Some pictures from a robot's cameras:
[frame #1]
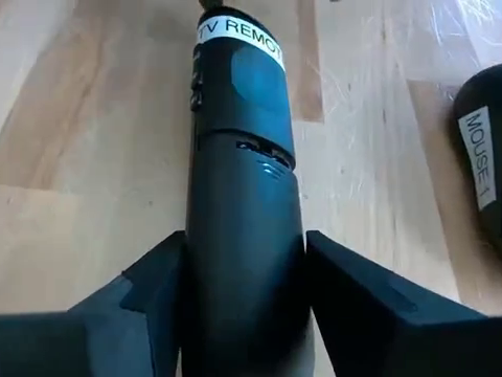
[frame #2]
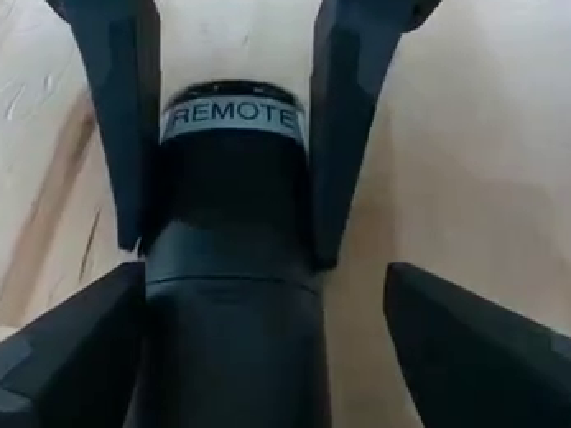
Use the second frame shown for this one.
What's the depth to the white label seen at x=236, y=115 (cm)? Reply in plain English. The distance between the lens and the white label seen at x=236, y=115 is 13.1 cm.
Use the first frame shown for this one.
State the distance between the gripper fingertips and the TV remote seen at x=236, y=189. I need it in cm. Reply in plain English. The separation between the fingertips and the TV remote seen at x=236, y=189 measures 2.4 cm.
